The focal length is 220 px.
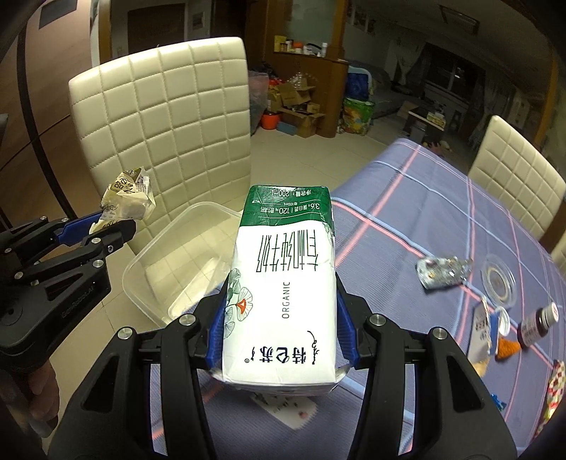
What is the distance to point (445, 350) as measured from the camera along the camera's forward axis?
5.1 cm

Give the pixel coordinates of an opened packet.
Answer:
(479, 336)

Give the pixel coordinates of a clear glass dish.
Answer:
[498,283]

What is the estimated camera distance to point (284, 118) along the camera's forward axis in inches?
83.21

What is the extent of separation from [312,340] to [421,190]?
1.115ft

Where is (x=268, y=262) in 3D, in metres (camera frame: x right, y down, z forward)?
(-0.006, 0.015, 0.093)

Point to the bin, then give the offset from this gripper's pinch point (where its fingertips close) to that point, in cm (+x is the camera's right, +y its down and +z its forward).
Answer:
[142,280], offset (-27.4, 6.7, 22.4)

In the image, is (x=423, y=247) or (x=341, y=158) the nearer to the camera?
(x=423, y=247)

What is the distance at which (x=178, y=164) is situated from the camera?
0.43m

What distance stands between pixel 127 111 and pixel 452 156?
3855 millimetres

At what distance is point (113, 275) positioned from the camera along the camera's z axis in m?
0.92

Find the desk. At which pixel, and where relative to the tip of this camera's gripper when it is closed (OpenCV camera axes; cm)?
(406, 219), offset (16.2, -4.6, 12.6)

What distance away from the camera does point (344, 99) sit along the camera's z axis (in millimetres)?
2150

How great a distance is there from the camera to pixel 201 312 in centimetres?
8.0

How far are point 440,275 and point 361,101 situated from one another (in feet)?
8.45

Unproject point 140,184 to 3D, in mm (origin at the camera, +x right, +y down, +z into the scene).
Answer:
(-116, -35, 149)

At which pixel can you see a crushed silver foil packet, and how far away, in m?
(442,270), 0.172 m

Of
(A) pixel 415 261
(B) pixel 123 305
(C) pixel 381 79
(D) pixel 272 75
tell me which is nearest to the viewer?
(A) pixel 415 261

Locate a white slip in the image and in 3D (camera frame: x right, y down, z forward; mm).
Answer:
[283,407], at (1, 125, 113)

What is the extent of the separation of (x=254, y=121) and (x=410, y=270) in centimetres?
216.9

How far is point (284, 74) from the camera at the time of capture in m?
1.98

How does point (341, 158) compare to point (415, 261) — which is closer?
point (415, 261)

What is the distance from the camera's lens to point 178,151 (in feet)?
1.35
